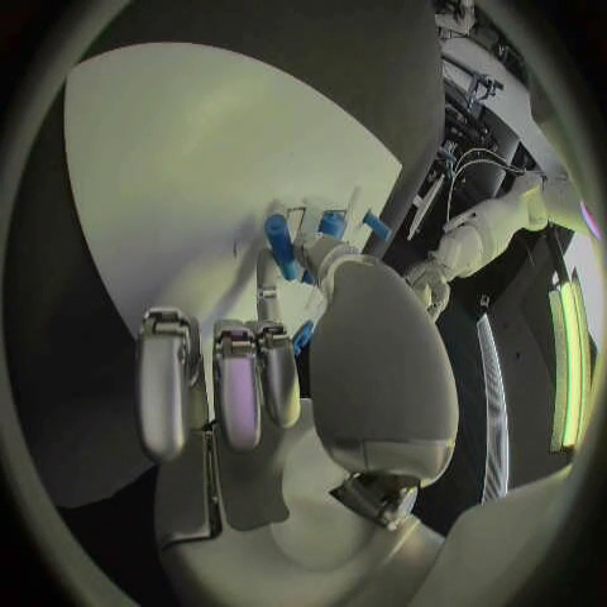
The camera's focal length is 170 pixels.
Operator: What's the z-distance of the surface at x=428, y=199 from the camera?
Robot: about 114.0 cm
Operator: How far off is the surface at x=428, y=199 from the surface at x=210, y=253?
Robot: about 172.0 cm
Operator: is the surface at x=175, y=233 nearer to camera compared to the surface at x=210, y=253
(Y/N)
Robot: Y
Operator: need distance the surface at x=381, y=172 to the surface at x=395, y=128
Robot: about 5.6 cm
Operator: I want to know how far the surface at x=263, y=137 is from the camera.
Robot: about 7.8 cm
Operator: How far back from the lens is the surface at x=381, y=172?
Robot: about 20.1 cm
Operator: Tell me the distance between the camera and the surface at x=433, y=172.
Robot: about 105.6 cm
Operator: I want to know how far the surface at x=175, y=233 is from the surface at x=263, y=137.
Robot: about 6.5 cm
